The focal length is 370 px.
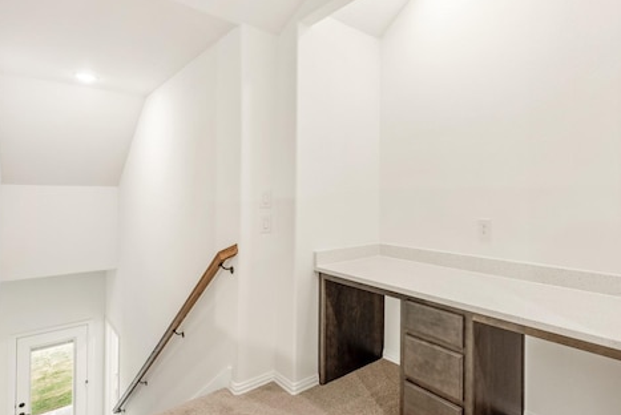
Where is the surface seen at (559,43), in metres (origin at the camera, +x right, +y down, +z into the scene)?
(1.25, -0.83, 1.70)

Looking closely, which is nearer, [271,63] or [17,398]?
[271,63]

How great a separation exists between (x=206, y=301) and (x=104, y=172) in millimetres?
2738

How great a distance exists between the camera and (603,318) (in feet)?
4.18

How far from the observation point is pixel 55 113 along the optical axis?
372cm

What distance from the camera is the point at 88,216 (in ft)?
16.2

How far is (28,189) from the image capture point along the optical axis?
180 inches

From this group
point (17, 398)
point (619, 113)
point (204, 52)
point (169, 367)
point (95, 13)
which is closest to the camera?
point (619, 113)

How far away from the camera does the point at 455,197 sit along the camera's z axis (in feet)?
7.28

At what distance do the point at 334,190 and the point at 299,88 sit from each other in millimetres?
689

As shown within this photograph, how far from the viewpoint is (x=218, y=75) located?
8.64 feet

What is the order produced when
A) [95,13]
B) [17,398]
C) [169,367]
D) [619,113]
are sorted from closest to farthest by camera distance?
[619,113] < [95,13] < [169,367] < [17,398]

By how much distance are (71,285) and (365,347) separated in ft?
16.2

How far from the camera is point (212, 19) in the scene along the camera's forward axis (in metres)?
2.35

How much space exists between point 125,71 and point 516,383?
3.49 metres

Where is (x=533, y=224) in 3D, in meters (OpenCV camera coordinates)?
(1.18, 0.09, 1.83)

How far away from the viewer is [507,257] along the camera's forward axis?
6.41 ft

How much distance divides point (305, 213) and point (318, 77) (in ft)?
2.86

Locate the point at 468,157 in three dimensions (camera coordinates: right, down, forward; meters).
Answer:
(0.97, -0.30, 2.14)

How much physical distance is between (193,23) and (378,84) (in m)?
1.30

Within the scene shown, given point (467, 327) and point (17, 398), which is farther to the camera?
point (17, 398)

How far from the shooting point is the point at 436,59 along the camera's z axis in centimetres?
230

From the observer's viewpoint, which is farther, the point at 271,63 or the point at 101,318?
the point at 101,318
